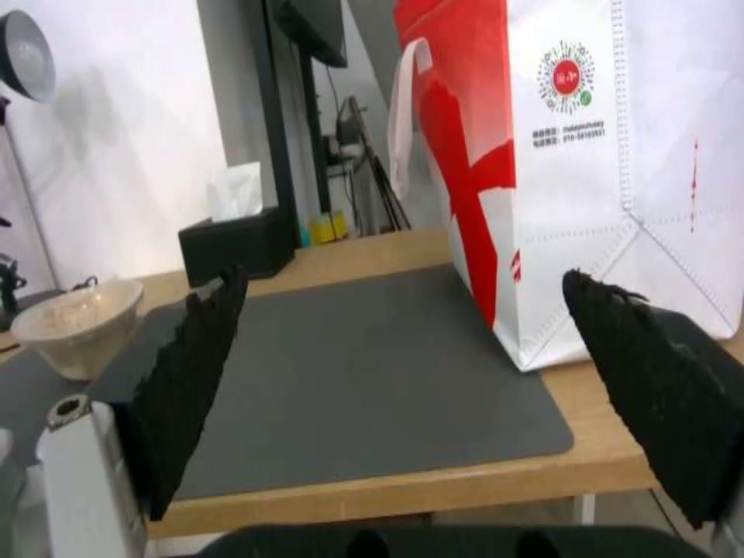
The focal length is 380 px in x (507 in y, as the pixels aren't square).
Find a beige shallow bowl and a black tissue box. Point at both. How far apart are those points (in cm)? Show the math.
Beige shallow bowl: pixel (76, 339), depth ≈ 44.7 cm
Black tissue box: pixel (256, 242), depth ≈ 75.5 cm
Gap across the image ≈ 16.4 cm
Depth gap = 75.5 − 44.7 = 30.8 cm
Distance = √(gap across the image² + depth gap²) = √(16.4² + 30.8²) = 34.9 cm
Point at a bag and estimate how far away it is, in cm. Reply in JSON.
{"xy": [582, 121], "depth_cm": 31.4}
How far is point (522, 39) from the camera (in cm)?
31.1
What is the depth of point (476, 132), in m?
0.344
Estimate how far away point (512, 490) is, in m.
0.291
